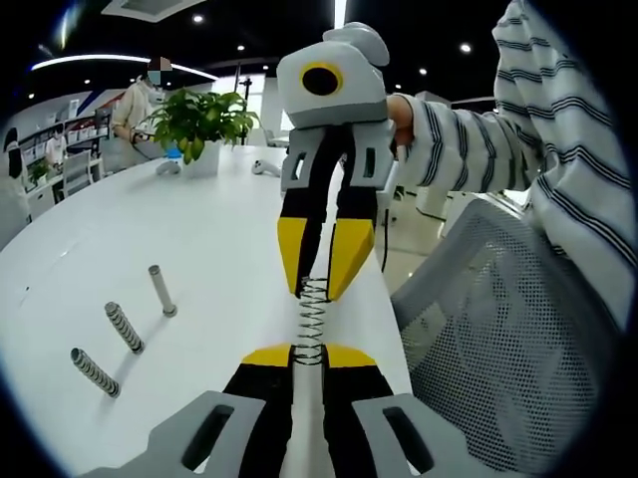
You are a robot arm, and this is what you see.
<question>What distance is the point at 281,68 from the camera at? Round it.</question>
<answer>It's 10 cm away.</answer>
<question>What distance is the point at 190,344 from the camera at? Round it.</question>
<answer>It's 15 cm away.</answer>
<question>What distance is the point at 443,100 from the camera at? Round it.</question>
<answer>It's 311 cm away.</answer>
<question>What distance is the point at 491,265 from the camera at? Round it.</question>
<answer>It's 16 cm away.</answer>
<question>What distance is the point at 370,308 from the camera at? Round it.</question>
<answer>It's 23 cm away.</answer>
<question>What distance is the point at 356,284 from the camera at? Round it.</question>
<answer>It's 27 cm away.</answer>
